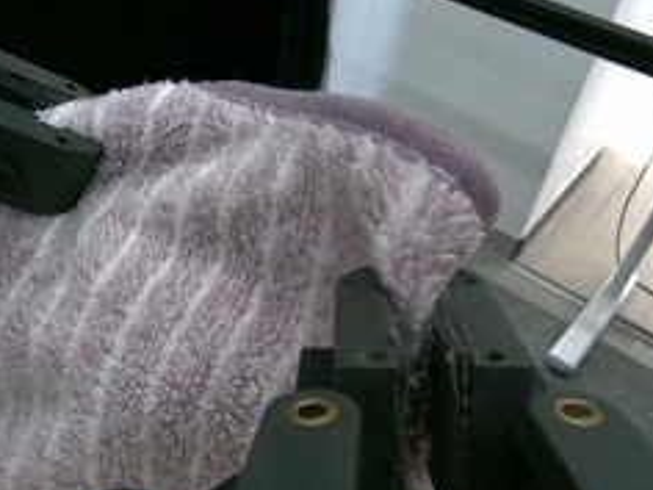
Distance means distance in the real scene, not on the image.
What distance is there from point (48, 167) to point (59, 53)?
1.19 meters

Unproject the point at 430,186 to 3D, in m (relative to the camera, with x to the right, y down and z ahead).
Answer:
(0.018, -0.010, 0.106)

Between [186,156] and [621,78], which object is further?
[621,78]

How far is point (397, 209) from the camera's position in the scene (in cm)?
10.7

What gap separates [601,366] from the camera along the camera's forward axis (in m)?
1.42

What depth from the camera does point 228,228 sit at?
0.13 m

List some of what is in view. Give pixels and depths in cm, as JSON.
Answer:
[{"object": "towel", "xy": [184, 350], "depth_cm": 12.8}]

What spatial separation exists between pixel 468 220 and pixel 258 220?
0.05 meters

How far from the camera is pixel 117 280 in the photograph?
0.14 meters

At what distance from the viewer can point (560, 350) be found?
1.39 metres

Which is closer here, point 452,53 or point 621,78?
point 452,53

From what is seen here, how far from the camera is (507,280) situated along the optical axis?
5.295ft

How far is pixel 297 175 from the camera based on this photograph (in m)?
0.12

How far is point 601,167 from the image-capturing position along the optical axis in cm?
218.8

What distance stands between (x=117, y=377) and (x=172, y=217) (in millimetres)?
38

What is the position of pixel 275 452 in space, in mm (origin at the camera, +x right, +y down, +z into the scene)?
(-5, 22, 62)

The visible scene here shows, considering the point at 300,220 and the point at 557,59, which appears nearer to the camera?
the point at 300,220

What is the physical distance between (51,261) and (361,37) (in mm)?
1587
